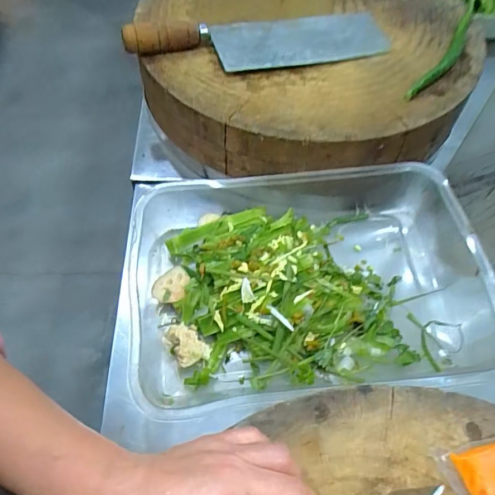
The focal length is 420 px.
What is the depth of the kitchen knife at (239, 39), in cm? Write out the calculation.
Edge pixels: (126, 51), (387, 39)
Actual size across the view ≈ 32.4 cm
Size in the image = √((387 - 126)² + (51 - 39)²) = 261 px
Depth = focal length × actual size / size in the image = 420 × 32.4 / 261 = 52.1 cm
